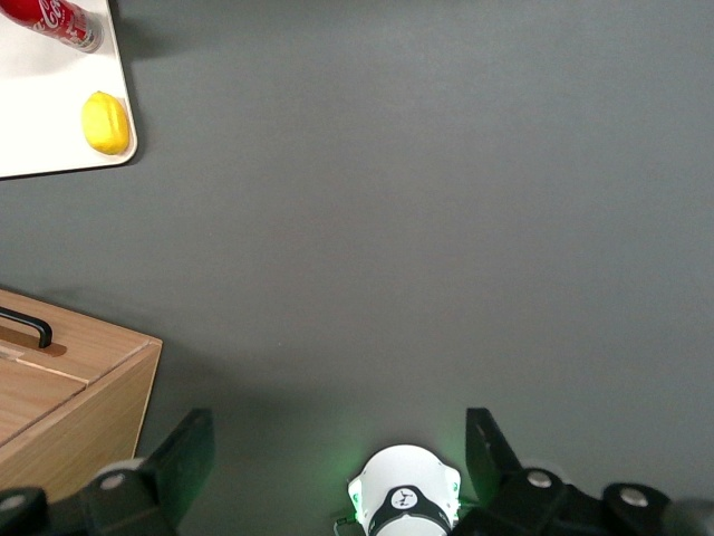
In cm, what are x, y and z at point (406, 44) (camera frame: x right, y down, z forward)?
(6.2, -31.1, 59.2)

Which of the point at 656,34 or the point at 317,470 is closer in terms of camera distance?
the point at 656,34

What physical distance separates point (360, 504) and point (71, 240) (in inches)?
23.76

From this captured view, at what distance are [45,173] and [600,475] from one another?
1017 mm

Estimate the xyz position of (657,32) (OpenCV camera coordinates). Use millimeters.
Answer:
(412, -329, 594)

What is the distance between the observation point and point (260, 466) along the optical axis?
728mm

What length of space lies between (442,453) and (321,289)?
0.35 meters

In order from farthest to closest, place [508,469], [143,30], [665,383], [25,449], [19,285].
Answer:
[665,383] → [19,285] → [143,30] → [25,449] → [508,469]

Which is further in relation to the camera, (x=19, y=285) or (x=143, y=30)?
(x=19, y=285)

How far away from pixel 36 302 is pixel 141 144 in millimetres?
299

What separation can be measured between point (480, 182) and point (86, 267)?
60.9 cm

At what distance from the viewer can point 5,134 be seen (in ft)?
2.00

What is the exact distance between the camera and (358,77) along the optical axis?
60.0cm

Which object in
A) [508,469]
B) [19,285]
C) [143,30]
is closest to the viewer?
[508,469]

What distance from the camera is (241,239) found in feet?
2.12

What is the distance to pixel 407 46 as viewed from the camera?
1.944 ft

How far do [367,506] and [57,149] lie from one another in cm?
70.2

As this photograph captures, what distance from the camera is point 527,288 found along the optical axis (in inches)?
26.34

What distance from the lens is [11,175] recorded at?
0.62m

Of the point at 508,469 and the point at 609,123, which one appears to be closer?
the point at 508,469

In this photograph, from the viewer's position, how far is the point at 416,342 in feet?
2.25

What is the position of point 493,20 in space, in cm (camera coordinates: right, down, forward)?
(18.1, -34.2, 58.7)

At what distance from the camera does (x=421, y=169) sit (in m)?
0.63
